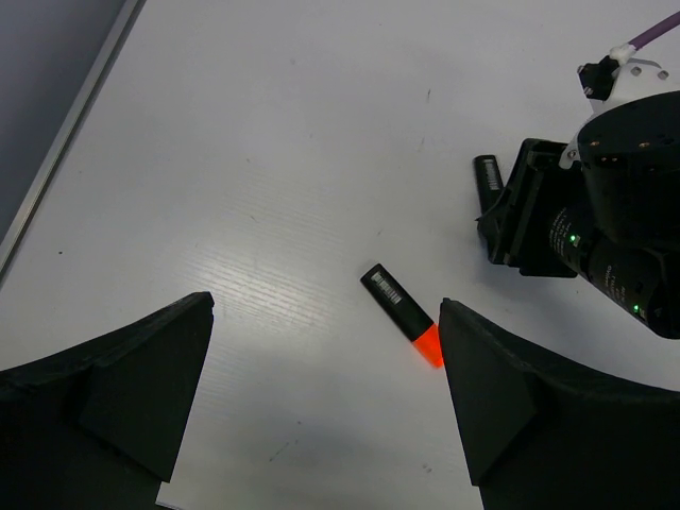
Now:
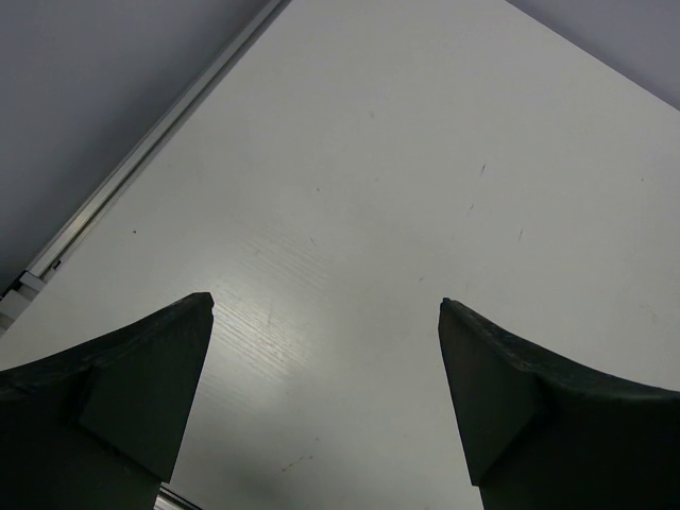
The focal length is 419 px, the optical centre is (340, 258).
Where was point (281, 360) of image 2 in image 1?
[245, 351]
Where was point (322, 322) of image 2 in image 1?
[280, 302]
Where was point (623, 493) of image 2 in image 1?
on the gripper
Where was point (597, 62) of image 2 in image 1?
out of view
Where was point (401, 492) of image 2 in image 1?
[395, 455]
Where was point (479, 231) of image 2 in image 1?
[435, 165]
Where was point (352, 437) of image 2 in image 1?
[334, 412]
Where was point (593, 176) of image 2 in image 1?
[555, 75]
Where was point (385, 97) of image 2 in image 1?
[303, 36]
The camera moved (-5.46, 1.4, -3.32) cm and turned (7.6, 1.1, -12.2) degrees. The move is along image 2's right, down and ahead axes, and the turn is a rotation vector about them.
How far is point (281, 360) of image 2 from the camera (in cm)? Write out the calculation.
Match in image 1: (245, 351)
Lens distortion: small
Without the rotation = (245, 351) rotated by (-7.6, -1.1, 12.2) degrees = (209, 387)
Shift in x = 209 - 281 = -72 px
Pixels from centre = 209 - 340 = -131 px
Depth = (focal length * move right - pixels from centre * move ahead) / shift = (419 * (-5.46) - (-131) * (-3.32)) / (-72) = (-2287.74 - 434.92) / (-72) = -2722.66 / (-72) = 37.8 cm
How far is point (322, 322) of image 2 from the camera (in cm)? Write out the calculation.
Match in image 1: (280, 302)
Lens distortion: small
Without the rotation = (280, 302) rotated by (-7.6, -1.1, 12.2) degrees = (256, 344)
Shift in x = 256 - 322 = -66 px
Pixels from centre = 256 - 340 = -84 px
Depth = (focal length * move right - pixels from centre * move ahead) / shift = (419 * (-5.46) - (-84) * (-3.32)) / (-66) = (-2287.74 - 278.88) / (-66) = -2566.62 / (-66) = 38.9 cm
